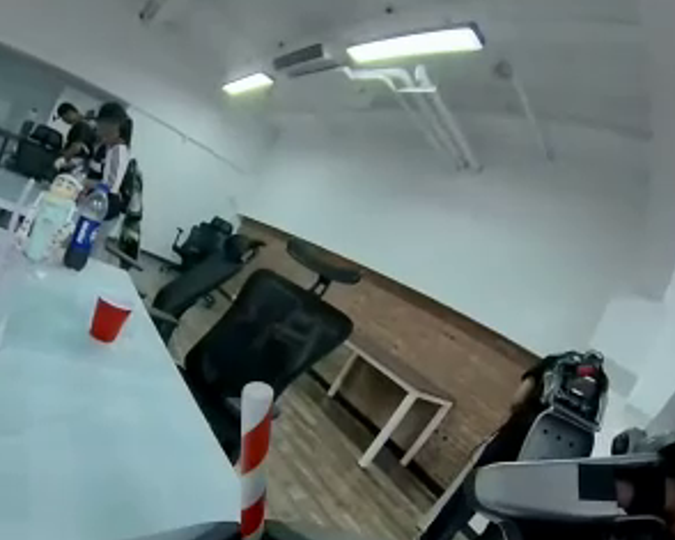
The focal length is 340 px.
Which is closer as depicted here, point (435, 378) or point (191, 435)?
point (191, 435)

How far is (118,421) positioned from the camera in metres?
0.341

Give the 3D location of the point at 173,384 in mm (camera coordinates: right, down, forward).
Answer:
(-269, 186, 509)

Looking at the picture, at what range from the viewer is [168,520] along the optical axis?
250 millimetres

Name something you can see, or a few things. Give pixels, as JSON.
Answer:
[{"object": "red-and-white striped straw", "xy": [251, 463]}]

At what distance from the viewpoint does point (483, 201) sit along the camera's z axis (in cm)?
361.9

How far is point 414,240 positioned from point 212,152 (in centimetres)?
376.7

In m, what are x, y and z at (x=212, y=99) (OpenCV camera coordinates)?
(-1.919, -2.903, 5.466)

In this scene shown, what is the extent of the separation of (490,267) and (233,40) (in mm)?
4483

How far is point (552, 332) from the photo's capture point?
2787 millimetres

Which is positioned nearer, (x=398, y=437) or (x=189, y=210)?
(x=398, y=437)

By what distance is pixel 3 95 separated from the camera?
11.336ft

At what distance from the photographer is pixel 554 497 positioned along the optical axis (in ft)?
0.499

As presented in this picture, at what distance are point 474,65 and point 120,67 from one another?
4.699 meters

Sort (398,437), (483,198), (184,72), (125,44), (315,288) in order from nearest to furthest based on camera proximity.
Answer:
1. (315,288)
2. (398,437)
3. (483,198)
4. (125,44)
5. (184,72)

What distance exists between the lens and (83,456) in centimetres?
25.6

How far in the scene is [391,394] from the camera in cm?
344.0

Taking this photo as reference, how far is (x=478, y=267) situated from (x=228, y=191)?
4.304 m
